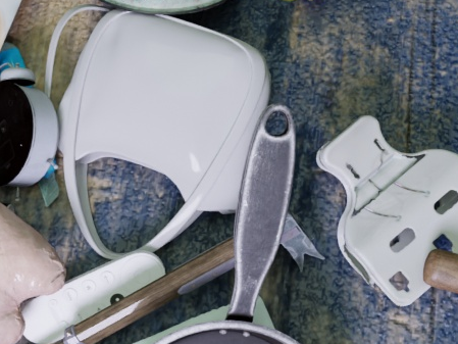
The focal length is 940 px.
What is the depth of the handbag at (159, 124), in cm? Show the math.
Edge pixels: (113, 10), (113, 259)
Real size ≈ 22.6 cm
Size in pixels = 259 - 10 = 249 px
Depth = focal length × real size / size in pixels = 940 × 22.6 / 249 = 85.3 cm
